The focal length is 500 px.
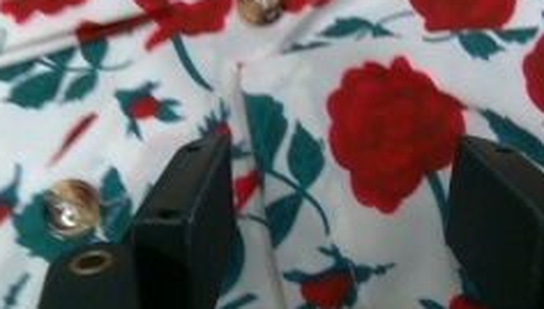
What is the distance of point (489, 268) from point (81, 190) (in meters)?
0.09

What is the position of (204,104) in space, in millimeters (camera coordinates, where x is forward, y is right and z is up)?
(122, -16, 12)

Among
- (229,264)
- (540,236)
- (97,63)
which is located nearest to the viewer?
(540,236)

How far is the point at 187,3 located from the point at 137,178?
0.05 meters

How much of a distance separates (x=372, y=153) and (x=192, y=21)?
58mm

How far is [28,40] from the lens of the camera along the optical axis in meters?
0.14

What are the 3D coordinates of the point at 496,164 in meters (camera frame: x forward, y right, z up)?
(0.080, 0.037, -0.002)

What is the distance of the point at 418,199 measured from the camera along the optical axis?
0.11 metres

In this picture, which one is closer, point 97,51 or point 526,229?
point 526,229

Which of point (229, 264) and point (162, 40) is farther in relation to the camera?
point (162, 40)

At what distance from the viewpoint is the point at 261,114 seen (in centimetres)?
12.2

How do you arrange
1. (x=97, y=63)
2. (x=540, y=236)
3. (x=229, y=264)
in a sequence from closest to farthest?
(x=540, y=236)
(x=229, y=264)
(x=97, y=63)

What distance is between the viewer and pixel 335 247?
0.11m

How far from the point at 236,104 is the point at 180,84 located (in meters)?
0.01

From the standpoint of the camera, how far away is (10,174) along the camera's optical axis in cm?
12.0

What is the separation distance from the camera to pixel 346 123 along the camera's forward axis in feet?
0.40

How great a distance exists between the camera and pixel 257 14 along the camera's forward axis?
5.19 inches

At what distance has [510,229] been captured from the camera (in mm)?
73

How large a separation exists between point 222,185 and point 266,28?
0.06 m

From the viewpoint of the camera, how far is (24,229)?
0.373ft

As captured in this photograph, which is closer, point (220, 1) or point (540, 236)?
point (540, 236)

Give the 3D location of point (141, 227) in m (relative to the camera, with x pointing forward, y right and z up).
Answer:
(0.070, -0.018, -0.010)

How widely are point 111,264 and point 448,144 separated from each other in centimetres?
8.3
